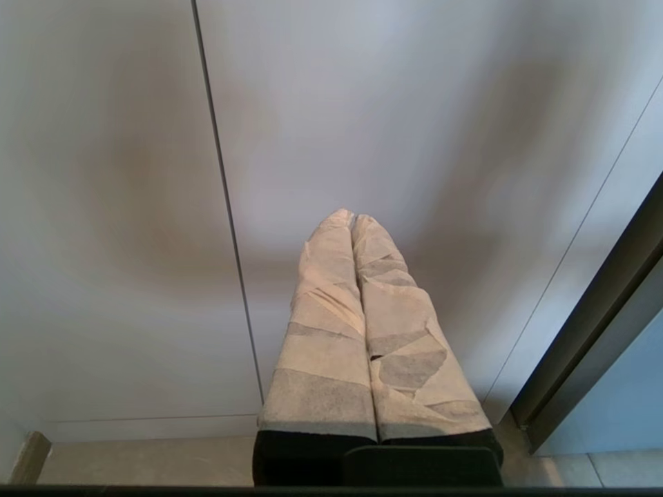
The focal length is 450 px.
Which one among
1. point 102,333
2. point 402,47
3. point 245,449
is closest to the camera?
point 402,47

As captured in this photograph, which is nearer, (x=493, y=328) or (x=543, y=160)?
(x=543, y=160)

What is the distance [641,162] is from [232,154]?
1.562 ft

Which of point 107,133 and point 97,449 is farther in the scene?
point 97,449

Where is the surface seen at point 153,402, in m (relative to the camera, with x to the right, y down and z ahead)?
(-0.348, 0.301, 0.852)

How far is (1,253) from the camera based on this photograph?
0.539 m

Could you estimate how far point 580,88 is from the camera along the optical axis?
468 mm

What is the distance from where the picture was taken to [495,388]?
3.042 feet

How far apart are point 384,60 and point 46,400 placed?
2.726 feet

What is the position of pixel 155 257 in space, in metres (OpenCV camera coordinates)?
(-0.230, 0.012, 0.573)

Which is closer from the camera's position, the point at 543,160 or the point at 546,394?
the point at 543,160

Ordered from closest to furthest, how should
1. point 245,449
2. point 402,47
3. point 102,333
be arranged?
point 402,47, point 102,333, point 245,449

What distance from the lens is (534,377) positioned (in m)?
0.923

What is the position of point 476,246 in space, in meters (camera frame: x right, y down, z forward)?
(0.195, -0.003, 0.618)

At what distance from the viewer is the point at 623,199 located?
581mm

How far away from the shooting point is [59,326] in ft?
2.142

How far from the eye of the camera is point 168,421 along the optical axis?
0.915 meters

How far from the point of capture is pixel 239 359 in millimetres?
771

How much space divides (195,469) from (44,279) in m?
0.568

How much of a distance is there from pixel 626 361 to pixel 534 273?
0.213 metres

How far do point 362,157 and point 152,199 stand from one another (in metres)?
0.244

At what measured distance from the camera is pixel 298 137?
47.3 cm

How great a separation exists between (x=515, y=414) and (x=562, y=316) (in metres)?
0.370
